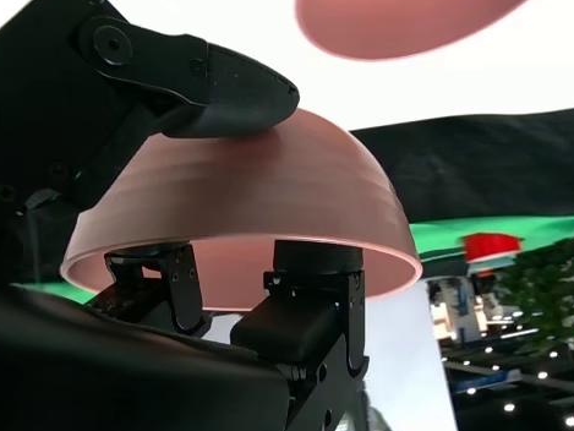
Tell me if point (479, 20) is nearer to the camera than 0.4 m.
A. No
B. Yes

B. Yes

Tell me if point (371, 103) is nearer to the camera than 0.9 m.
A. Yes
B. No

A. Yes

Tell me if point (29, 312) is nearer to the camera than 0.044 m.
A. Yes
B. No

B. No

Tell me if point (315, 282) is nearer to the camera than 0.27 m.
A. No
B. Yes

B. Yes

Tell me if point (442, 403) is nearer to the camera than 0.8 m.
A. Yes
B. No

B. No

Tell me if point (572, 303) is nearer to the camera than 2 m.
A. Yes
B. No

B. No

